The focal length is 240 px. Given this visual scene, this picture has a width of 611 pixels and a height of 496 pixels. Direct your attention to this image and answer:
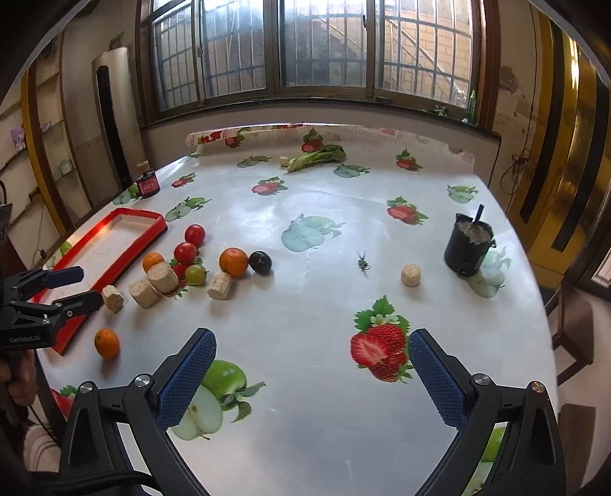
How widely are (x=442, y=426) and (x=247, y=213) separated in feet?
1.290

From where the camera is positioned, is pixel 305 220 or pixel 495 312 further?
pixel 305 220

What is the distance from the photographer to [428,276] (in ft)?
0.884

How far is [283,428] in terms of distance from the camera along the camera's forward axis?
0.507 ft

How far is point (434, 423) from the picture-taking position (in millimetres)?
146

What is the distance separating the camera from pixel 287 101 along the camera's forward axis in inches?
46.11

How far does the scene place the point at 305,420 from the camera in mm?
159

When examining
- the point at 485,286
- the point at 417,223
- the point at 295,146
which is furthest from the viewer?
the point at 295,146

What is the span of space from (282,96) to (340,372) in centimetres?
156.4

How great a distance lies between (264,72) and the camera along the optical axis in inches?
48.27

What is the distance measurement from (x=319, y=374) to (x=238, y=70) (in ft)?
6.385

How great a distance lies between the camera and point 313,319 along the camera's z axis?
233 mm

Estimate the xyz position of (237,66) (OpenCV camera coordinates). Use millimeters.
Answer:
(-555, -1467, 1232)

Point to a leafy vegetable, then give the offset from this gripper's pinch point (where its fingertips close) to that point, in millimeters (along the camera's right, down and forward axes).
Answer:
[316,156], offset (11, -291, 394)

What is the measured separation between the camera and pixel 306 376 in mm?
189

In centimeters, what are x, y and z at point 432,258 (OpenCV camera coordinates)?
(16.6, -0.6, 29.4)

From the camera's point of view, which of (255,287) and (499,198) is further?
(499,198)

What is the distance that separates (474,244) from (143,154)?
2.371 metres

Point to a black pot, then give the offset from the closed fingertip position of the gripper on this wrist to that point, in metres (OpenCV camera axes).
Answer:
(471, 250), offset (0.195, -0.052, 0.112)
